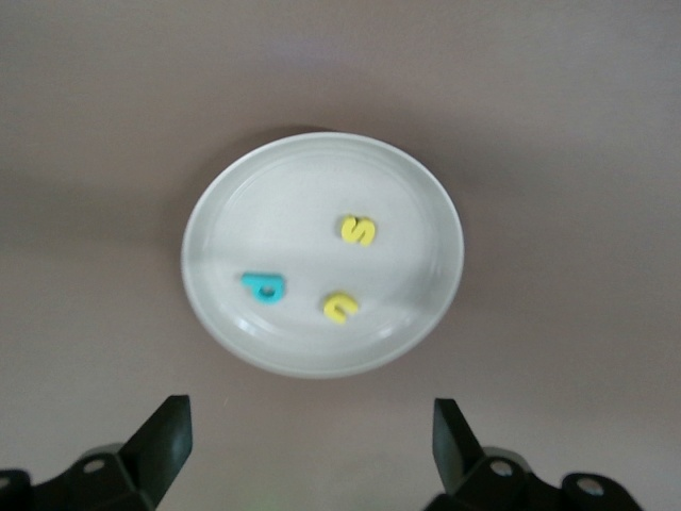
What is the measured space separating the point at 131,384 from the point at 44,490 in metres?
0.28

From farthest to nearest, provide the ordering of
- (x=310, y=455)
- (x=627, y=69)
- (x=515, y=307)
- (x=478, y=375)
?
(x=310, y=455), (x=478, y=375), (x=515, y=307), (x=627, y=69)

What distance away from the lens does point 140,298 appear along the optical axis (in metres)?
0.32

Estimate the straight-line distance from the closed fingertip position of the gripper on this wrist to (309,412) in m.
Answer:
0.25

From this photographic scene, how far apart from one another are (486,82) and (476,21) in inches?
1.45

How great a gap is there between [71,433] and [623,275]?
51.8 centimetres

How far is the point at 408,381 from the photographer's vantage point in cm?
38.8

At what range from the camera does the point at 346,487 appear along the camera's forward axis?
1.506ft

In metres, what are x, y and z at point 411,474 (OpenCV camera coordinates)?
(0.076, 0.243, 0.458)

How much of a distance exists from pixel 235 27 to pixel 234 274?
16.3 centimetres

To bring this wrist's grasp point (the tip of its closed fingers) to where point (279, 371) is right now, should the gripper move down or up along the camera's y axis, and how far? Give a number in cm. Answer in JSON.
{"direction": "down", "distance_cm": 3.4}

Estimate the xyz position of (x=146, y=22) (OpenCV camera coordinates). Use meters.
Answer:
(-0.113, -0.134, 0.233)

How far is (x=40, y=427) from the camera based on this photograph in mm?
373

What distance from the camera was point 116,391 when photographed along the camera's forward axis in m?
0.36

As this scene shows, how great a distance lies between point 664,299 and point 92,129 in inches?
18.90

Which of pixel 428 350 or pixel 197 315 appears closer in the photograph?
pixel 197 315

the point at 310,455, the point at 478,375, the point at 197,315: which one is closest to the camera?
the point at 197,315

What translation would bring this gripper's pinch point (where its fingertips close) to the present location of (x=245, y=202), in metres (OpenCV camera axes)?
(-0.055, -0.096, 0.115)

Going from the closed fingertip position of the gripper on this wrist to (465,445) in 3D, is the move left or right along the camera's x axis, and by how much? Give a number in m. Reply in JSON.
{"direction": "right", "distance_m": 0.045}

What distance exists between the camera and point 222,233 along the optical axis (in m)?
0.29

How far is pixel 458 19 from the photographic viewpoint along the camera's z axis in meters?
0.25

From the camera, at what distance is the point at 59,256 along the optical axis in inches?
11.62

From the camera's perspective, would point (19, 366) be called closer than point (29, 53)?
No

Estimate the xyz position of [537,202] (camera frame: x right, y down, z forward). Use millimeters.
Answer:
(148, -41, 312)

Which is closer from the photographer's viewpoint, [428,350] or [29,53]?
[29,53]

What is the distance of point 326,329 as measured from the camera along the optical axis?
1.121ft

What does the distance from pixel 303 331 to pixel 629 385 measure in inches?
13.68
